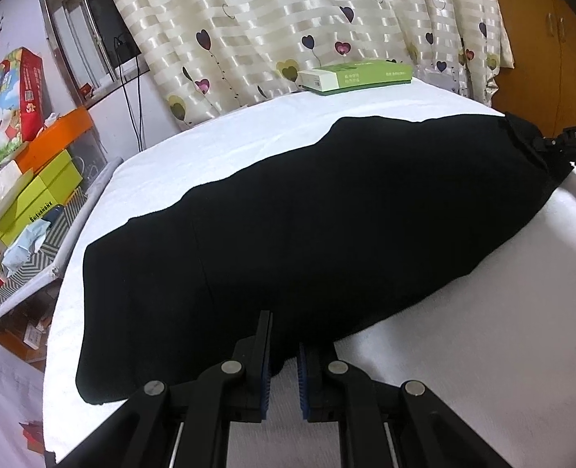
Depth reading at the white-covered table located at (471,360)? Answer: 9.3cm
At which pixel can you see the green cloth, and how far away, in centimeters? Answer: not in frame
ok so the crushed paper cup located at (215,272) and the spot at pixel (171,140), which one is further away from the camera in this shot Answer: can't see any crushed paper cup
How far is the spot at pixel (163,289) to the spot at pixel (316,75)? Answer: 47.8cm
